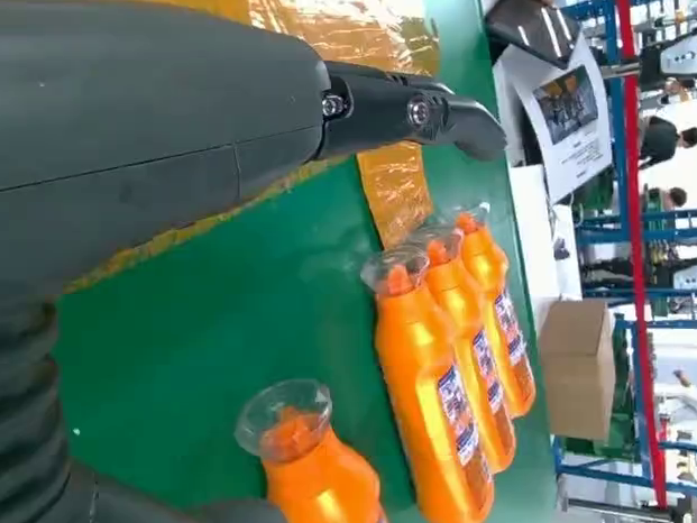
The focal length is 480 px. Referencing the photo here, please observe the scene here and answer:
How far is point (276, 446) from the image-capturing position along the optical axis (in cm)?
28.9

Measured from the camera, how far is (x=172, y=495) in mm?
262

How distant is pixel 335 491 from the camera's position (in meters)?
0.298

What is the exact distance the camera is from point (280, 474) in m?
0.294

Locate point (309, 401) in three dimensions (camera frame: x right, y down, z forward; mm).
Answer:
(-25, 89, 309)

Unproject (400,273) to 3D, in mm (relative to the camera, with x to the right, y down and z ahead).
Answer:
(44, 10, 406)

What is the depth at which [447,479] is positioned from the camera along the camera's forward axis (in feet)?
1.410

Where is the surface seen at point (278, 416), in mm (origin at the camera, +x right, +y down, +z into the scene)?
(-42, 95, 298)

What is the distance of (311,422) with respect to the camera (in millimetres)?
297

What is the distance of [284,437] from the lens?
0.291 meters

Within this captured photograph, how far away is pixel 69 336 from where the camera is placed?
8.81 inches

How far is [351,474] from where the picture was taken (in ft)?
1.010
